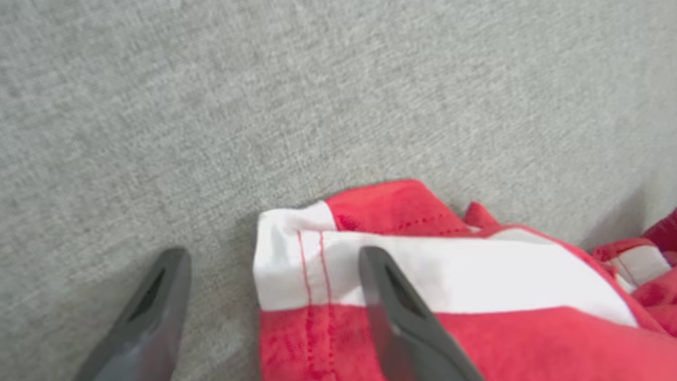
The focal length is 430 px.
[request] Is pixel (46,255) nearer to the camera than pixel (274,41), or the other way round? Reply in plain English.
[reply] Of pixel (274,41) and pixel (46,255), nearest the camera position is pixel (46,255).
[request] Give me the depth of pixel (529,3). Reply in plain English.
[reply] By my estimate, pixel (529,3) is 0.16 metres from the camera.
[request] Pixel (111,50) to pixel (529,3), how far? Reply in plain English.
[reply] Pixel (111,50) and pixel (529,3) are 0.14 metres apart.
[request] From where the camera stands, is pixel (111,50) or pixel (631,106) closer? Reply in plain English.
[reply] Of pixel (111,50) and pixel (631,106), the camera is closer to pixel (111,50).
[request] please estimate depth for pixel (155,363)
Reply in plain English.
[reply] The scene depth at pixel (155,363) is 0.07 metres.
